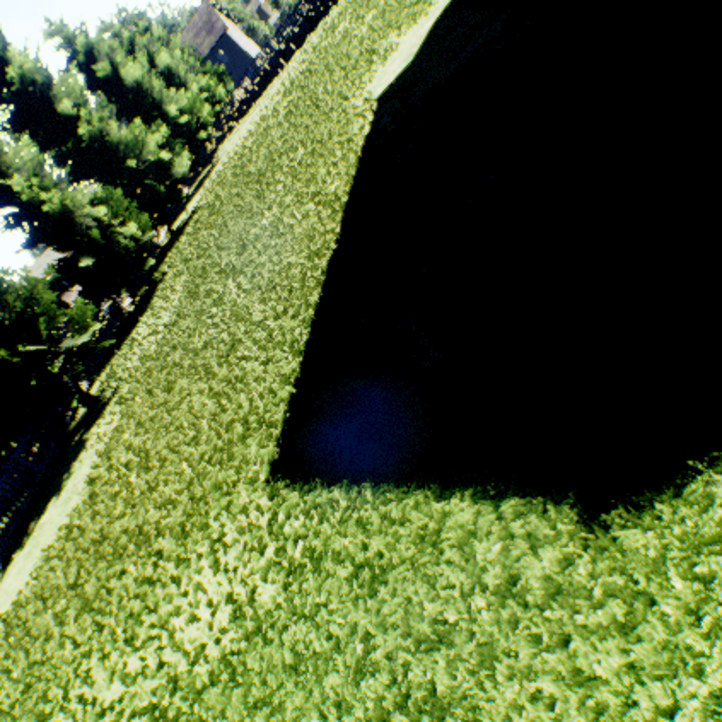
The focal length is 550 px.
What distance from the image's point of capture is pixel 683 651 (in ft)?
8.31

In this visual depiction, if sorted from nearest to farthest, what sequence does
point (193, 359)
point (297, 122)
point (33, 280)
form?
point (193, 359) → point (33, 280) → point (297, 122)

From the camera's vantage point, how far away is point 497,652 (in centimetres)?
306

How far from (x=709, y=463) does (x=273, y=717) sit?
318 centimetres

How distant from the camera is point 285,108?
22942 millimetres

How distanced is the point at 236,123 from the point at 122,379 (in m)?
27.8

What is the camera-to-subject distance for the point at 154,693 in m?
5.08

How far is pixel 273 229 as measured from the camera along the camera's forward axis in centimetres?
1156

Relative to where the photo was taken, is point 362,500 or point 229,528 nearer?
point 362,500

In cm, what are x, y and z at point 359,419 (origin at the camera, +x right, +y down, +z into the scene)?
(-5, 53, 519)

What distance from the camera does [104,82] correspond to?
31.0 m

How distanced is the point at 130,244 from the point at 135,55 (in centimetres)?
2869

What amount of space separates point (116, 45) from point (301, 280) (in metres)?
38.9

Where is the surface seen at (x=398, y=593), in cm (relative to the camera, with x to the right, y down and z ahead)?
(22, 150, 371)

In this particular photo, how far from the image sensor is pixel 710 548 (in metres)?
2.67

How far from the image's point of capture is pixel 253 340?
8.56 metres

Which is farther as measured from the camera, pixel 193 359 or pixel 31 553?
pixel 31 553

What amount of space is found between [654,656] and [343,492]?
8.29 feet

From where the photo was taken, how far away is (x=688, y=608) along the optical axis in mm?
2612

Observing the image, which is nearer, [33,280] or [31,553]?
[31,553]

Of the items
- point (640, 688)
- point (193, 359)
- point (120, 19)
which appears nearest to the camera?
point (640, 688)

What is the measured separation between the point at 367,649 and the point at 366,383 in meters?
2.39

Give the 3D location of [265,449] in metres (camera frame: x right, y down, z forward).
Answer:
(-1.10, 0.98, 6.10)
